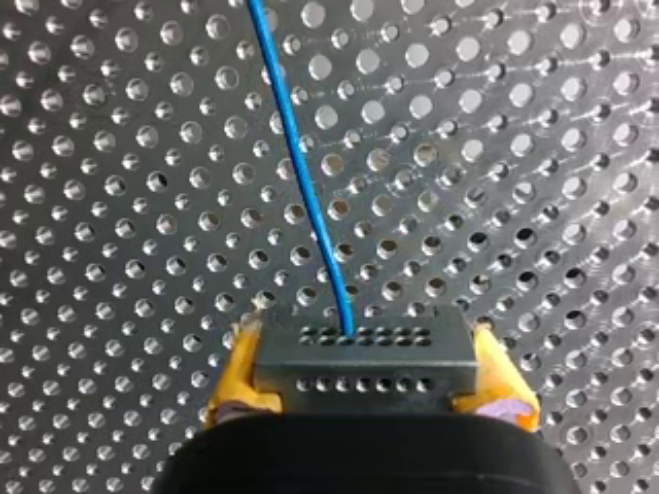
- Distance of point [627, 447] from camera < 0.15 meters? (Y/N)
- N.
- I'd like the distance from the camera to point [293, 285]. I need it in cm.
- That's 28.9 centimeters.
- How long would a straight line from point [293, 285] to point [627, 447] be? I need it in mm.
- About 177 millimeters apart.
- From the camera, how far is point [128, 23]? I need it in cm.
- Estimated at 26.5 centimeters.
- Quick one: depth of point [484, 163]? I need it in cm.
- The camera is 26.0 centimeters from point [484, 163].
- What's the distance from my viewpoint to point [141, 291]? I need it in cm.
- About 30.1 centimeters.
